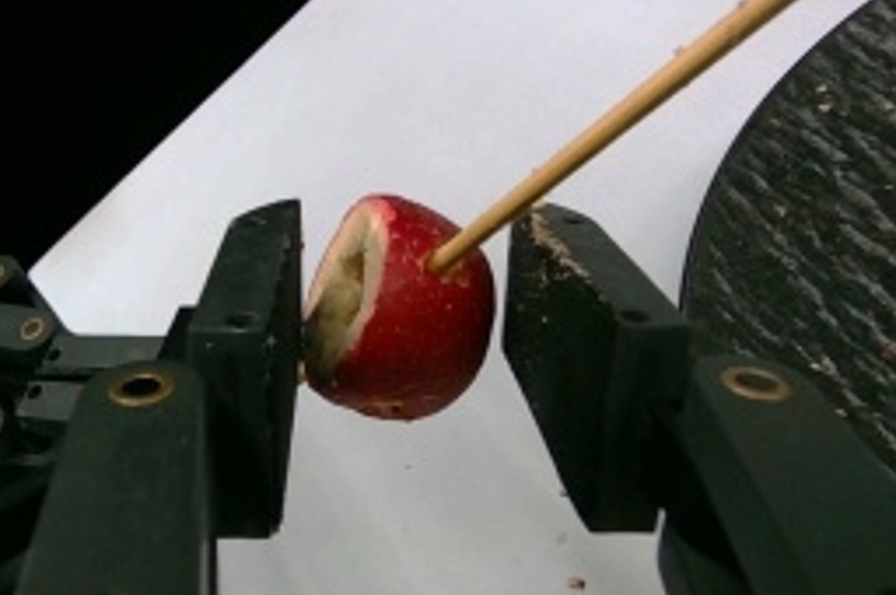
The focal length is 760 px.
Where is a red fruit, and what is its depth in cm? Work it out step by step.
Pixel: (400, 316)
Endpoints: (366, 415), (434, 212)
Apparent span = sqrt((434 - 366)**2 + (415 - 212)**2) = 214 px
True span ~ 2.6 cm
Depth = focal length * true span / apparent span = 760 * 2.6 / 214 = 9.2 cm
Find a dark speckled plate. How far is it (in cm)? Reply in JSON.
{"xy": [894, 253], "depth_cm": 15.2}
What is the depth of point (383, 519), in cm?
20.3
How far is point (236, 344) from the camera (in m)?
0.070
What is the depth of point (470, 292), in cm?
8.8
